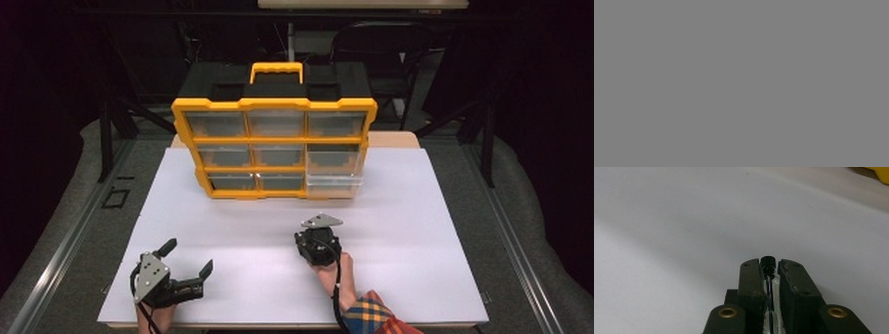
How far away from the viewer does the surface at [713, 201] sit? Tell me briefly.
0.179 m.

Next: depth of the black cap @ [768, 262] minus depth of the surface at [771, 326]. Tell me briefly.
It's 0.026 m farther away.

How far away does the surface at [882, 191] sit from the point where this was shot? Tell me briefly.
Roughly 0.163 m.

